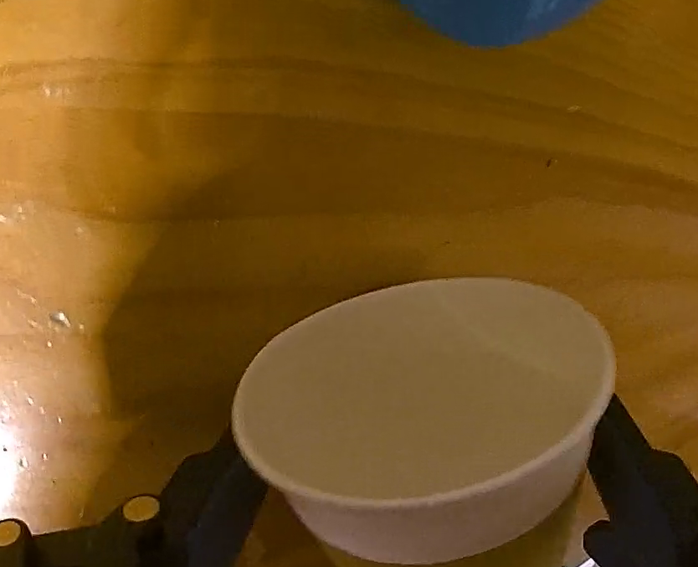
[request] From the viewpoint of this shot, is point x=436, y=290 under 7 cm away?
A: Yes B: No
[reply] B: No
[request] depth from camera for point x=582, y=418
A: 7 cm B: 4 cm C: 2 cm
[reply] A: 7 cm
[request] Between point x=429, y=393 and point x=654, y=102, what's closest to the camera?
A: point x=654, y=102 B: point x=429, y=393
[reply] B: point x=429, y=393
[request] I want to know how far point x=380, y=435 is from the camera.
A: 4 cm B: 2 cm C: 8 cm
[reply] C: 8 cm
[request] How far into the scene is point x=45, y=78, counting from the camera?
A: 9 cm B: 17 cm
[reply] A: 9 cm
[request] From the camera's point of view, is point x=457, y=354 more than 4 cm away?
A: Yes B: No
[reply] A: Yes
